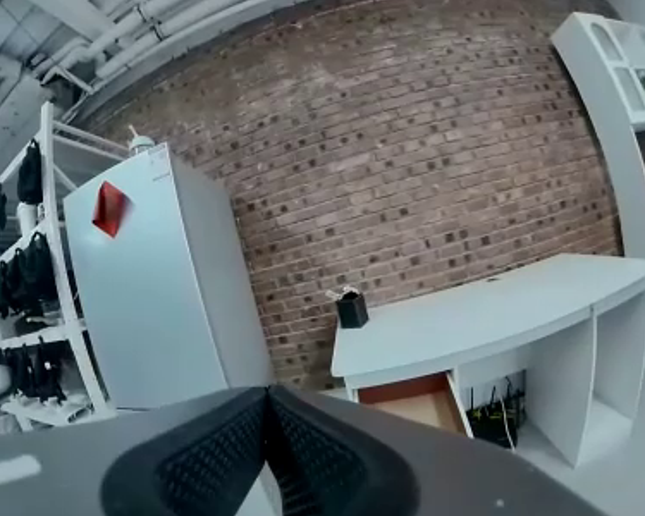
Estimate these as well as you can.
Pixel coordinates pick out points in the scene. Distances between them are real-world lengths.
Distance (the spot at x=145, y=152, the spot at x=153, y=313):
0.522 m.
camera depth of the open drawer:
0.796 m.
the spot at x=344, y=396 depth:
1.267 m.
